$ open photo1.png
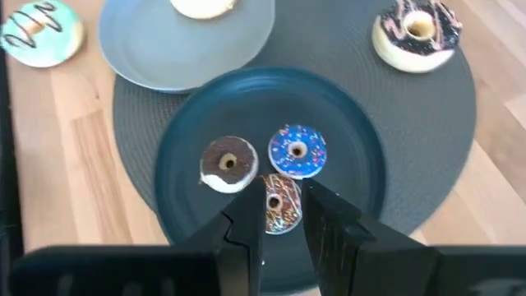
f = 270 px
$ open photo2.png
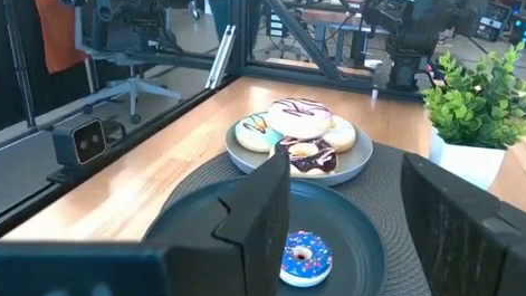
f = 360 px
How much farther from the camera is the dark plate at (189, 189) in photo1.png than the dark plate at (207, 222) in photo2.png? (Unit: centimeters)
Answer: 16.9 centimetres
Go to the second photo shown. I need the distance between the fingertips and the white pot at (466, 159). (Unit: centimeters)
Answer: 33.3 centimetres
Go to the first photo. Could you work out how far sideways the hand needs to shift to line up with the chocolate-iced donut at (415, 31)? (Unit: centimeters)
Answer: 13.9 centimetres right
